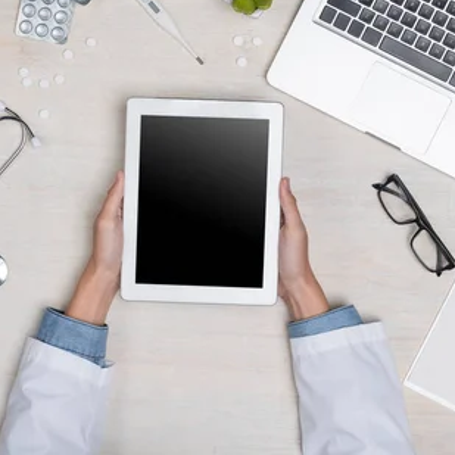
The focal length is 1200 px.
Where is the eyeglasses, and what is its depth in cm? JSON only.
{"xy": [417, 217], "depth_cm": 145.3}
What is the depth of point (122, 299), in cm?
144.2
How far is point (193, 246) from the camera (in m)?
1.42
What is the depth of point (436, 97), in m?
1.45
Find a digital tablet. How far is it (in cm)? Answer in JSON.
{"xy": [202, 200], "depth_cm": 142.0}
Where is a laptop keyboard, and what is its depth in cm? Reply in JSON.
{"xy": [438, 31], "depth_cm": 144.6}
